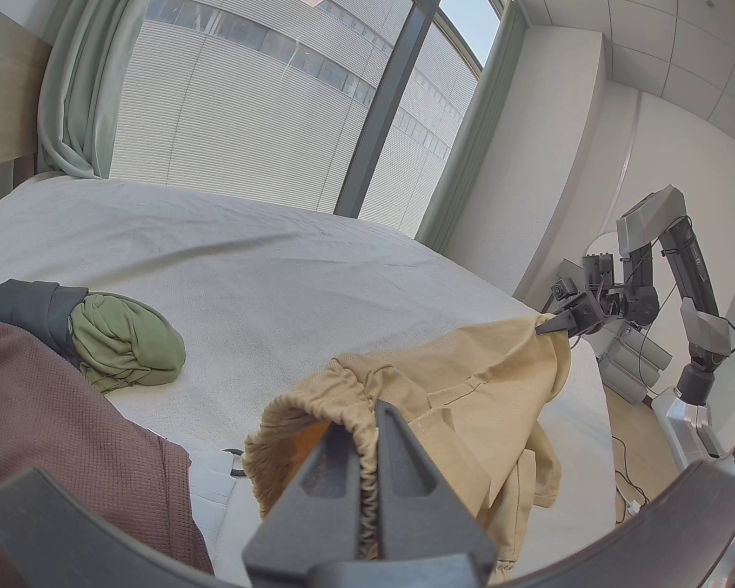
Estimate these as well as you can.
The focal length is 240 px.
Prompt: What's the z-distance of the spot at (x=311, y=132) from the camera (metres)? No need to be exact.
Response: 1.14

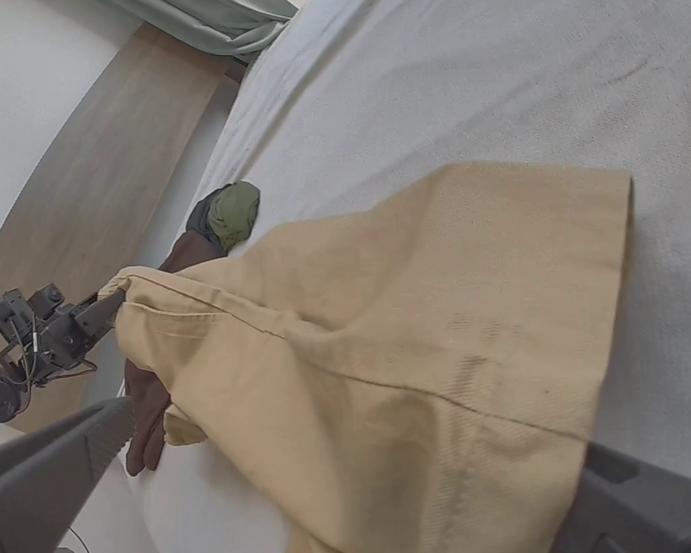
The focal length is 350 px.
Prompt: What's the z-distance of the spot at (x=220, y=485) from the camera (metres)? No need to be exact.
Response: 0.32

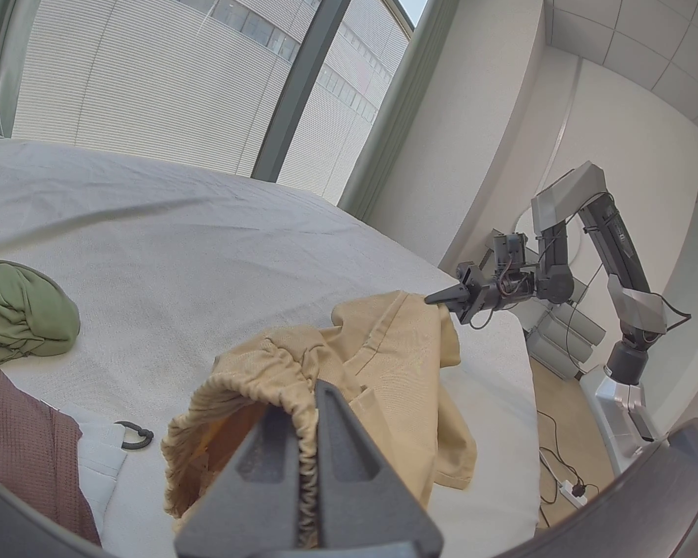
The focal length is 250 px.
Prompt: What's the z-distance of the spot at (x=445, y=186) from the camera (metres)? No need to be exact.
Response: 1.95

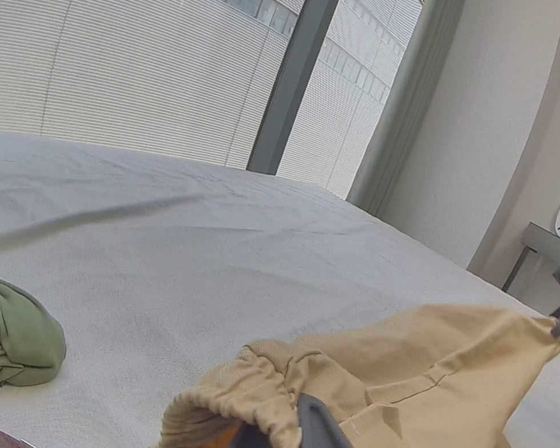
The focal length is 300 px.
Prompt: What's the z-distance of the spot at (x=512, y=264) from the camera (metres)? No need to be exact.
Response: 2.05

